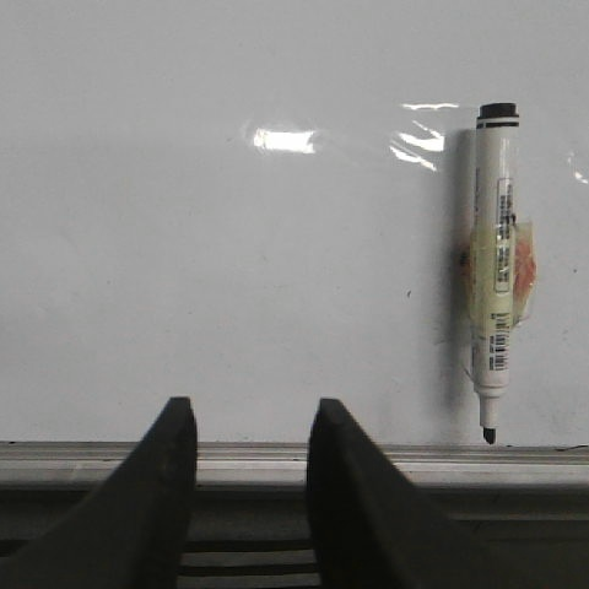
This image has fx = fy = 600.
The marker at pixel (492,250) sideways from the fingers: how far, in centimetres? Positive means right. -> 9.6
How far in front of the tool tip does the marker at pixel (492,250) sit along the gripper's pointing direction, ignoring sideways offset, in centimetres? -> 12.8
